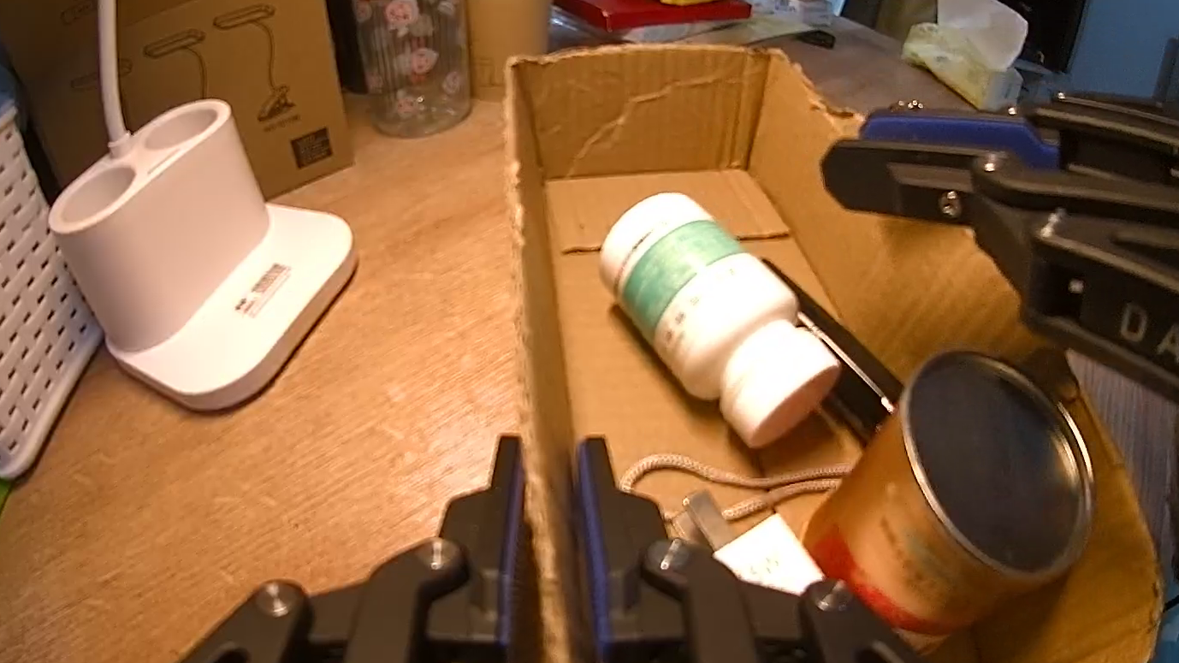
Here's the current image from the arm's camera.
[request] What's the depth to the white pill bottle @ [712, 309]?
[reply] about 0.135 m
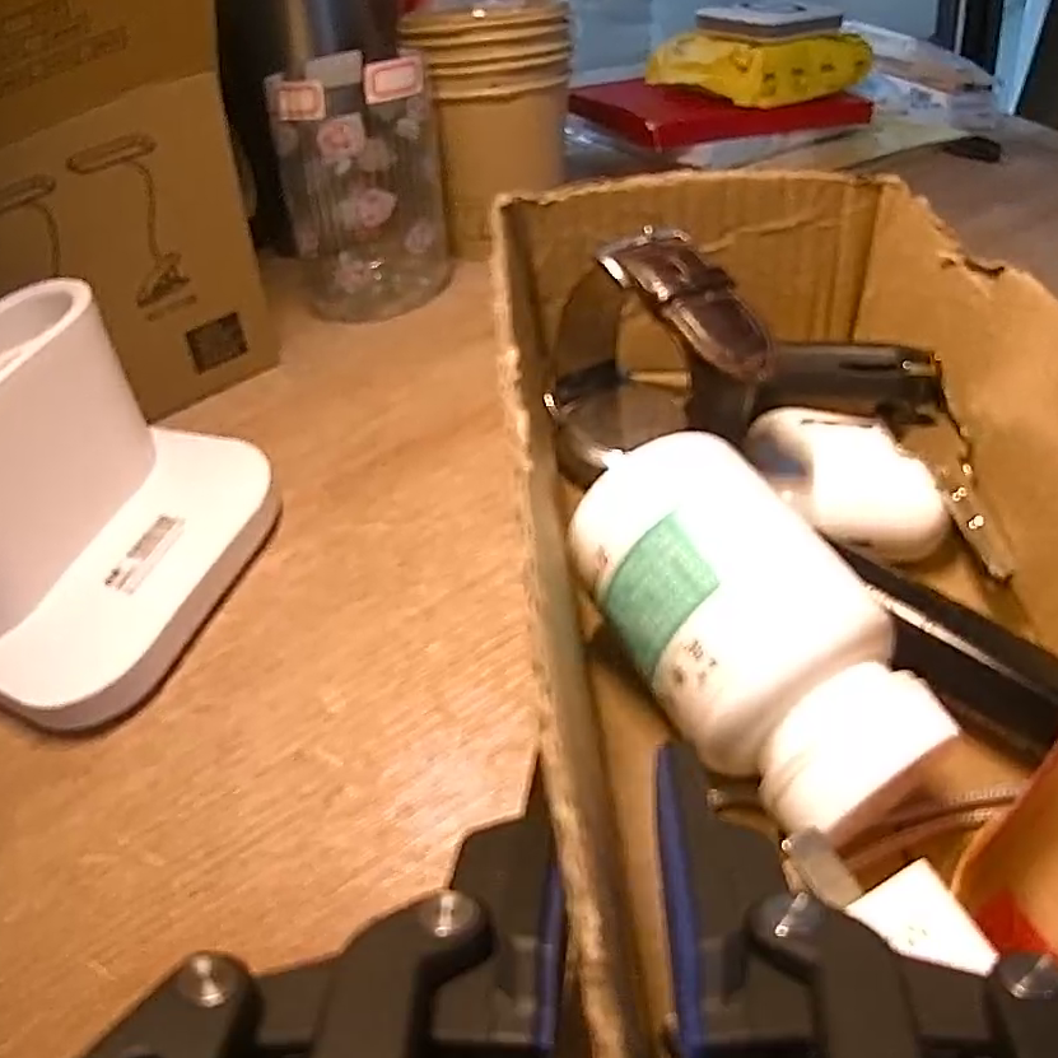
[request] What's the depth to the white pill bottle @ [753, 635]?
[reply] about 0.122 m
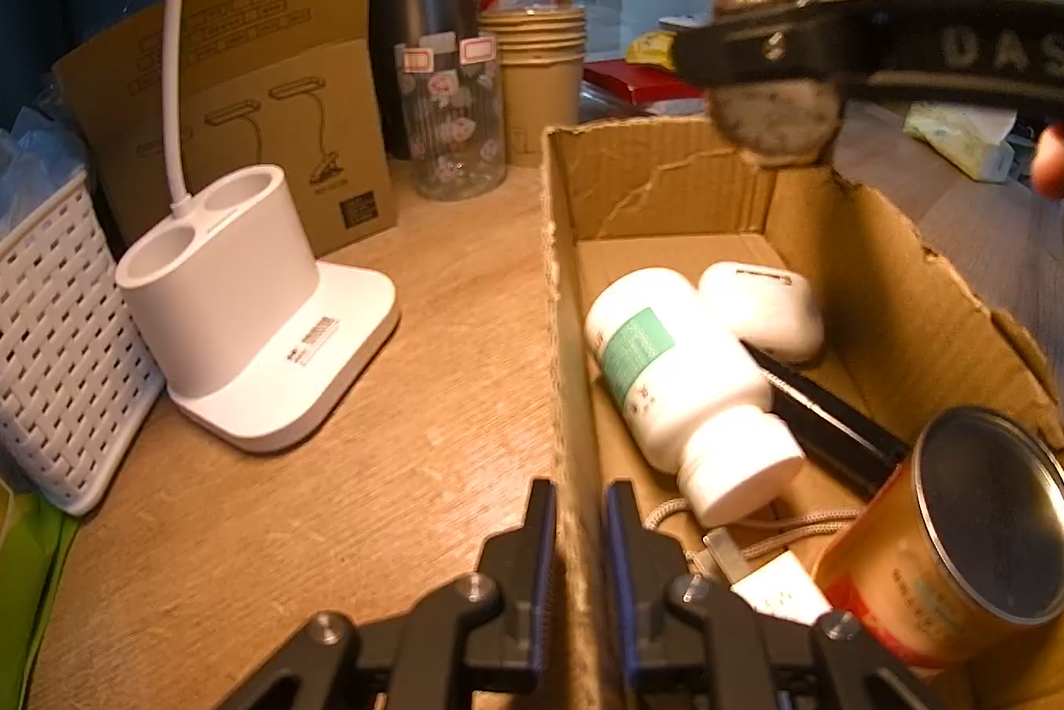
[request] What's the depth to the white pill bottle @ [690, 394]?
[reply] about 0.123 m
